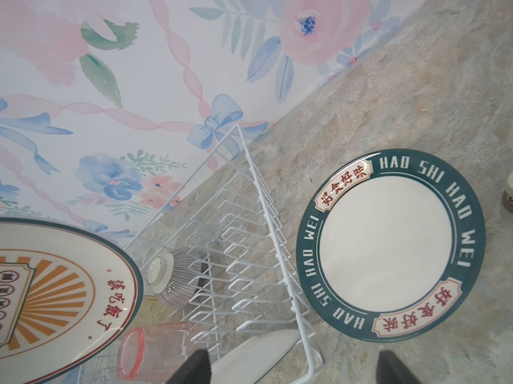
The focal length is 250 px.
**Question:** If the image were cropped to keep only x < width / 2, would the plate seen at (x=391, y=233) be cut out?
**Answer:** yes

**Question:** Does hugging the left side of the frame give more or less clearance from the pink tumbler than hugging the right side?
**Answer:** less

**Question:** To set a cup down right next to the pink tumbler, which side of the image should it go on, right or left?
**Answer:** left

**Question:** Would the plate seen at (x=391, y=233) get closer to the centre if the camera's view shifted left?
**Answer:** no

